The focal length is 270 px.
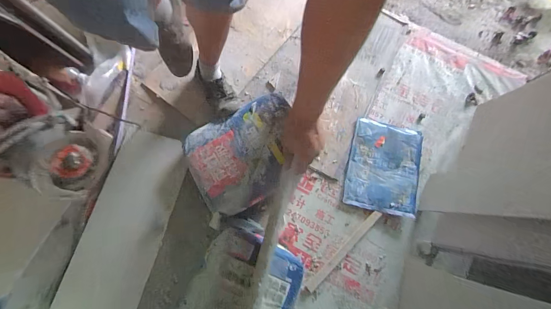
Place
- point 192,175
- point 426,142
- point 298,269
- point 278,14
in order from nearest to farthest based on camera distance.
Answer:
1. point 298,269
2. point 192,175
3. point 426,142
4. point 278,14

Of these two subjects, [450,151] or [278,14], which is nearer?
[450,151]

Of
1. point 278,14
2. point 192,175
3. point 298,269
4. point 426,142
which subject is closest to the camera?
point 298,269

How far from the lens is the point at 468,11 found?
128.3 centimetres

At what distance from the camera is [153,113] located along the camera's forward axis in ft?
3.27

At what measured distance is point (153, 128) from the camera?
0.98m

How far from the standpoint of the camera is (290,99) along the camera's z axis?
3.494 feet

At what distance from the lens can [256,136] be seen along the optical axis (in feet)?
2.97

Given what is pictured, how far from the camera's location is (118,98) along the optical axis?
96.6cm

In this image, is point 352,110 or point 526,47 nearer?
point 352,110

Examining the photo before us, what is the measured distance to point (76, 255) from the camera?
0.87 meters

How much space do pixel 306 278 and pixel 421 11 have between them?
1.30 meters

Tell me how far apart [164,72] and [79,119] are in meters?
0.70

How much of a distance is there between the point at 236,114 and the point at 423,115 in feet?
2.37

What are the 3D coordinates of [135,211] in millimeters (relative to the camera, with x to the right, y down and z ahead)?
(-479, 196, 908)

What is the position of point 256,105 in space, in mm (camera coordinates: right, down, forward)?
(-68, -172, 945)

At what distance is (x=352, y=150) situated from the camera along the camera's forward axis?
39.36 inches

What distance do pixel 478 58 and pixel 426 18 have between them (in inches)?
11.52

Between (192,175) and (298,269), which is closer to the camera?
(298,269)

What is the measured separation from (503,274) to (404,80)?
719 millimetres

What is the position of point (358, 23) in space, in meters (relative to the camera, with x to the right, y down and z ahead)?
(0.095, -0.152, 0.312)

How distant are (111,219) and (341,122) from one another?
0.88m

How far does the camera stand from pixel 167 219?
0.90m
